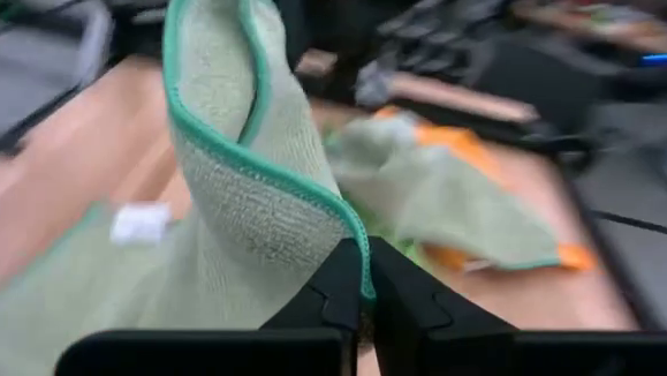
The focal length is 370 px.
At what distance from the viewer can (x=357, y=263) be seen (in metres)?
0.086

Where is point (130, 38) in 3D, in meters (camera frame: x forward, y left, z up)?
(0.581, 0.325, 0.239)

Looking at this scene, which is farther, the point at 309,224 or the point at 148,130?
the point at 148,130

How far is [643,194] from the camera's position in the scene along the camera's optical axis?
2.320 metres

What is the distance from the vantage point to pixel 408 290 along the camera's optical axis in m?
0.072

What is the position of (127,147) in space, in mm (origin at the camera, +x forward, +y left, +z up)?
(445, 252, 50)

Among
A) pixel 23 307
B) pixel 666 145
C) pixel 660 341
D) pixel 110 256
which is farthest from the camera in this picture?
pixel 666 145

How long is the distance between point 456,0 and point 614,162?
1.610 m

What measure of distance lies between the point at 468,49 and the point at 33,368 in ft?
7.632

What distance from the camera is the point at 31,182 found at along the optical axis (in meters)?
0.375

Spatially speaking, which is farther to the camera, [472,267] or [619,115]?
[619,115]

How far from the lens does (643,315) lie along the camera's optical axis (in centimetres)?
40.8

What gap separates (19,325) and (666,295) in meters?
2.309

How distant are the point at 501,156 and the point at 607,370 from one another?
629 mm

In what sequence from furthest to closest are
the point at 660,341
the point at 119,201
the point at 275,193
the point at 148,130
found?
the point at 148,130
the point at 119,201
the point at 275,193
the point at 660,341

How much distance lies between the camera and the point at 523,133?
2.133ft

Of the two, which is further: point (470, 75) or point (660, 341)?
point (470, 75)

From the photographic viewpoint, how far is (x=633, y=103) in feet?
9.037

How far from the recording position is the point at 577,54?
1.866 meters

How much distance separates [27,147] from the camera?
16.12 inches

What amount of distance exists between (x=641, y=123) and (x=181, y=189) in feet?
11.331

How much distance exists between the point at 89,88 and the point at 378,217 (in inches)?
17.69

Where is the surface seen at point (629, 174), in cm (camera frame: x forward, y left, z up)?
(246.8, -193.8, 8.6)
